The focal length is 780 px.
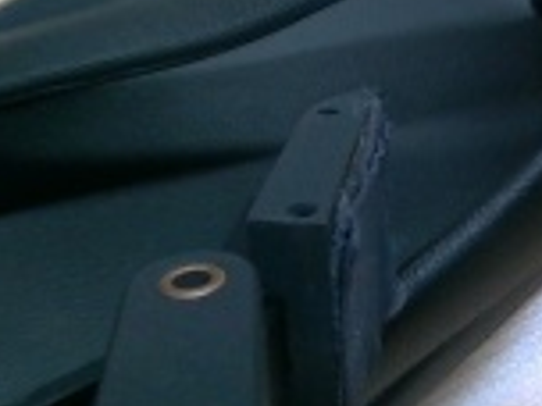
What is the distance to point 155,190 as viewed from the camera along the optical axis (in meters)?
0.16

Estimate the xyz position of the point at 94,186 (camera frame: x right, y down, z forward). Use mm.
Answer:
(-32, -3, 157)

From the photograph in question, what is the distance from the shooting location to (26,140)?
156mm

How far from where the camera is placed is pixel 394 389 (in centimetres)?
14.6

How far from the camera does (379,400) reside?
0.15m

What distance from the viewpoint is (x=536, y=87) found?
0.17m

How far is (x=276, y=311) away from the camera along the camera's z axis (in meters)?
0.08

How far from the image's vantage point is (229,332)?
6.8cm

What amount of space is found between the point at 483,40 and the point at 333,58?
1.39 inches

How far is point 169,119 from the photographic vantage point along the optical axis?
6.55 inches

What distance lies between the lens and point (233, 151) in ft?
0.54

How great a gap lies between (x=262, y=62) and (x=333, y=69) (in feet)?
0.05

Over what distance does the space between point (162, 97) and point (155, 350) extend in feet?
0.36

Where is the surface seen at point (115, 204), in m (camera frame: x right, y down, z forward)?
(-0.027, 0.000, 0.156)

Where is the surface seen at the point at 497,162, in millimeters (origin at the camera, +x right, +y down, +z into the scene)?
(48, -9, 160)
